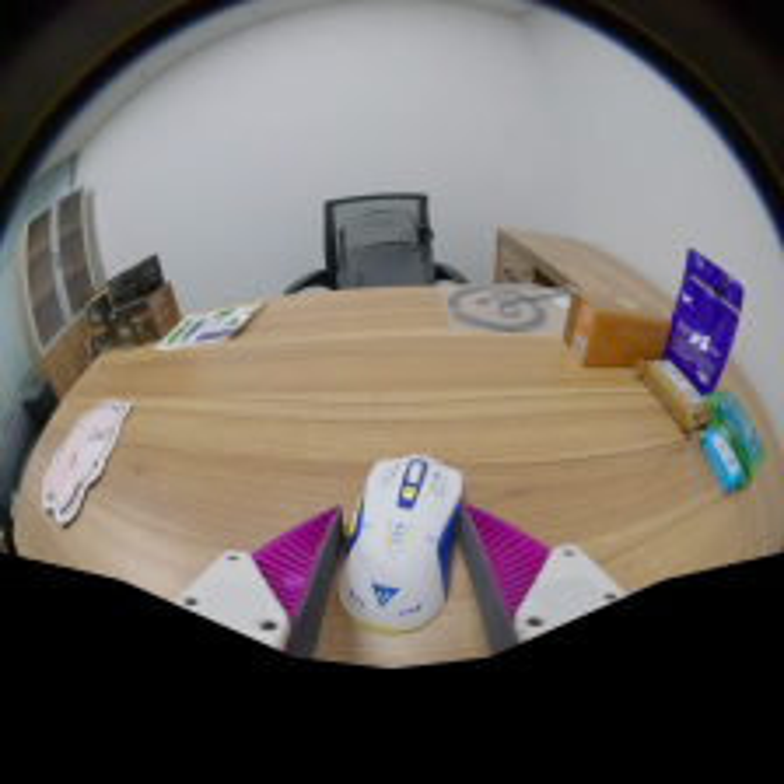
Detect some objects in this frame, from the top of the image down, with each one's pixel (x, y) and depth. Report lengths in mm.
black mesh office chair: [386, 239]; 998 mm
wooden cabinet: [523, 257]; 878 mm
brown small box: [603, 327]; 284 mm
green white booklet: [194, 330]; 475 mm

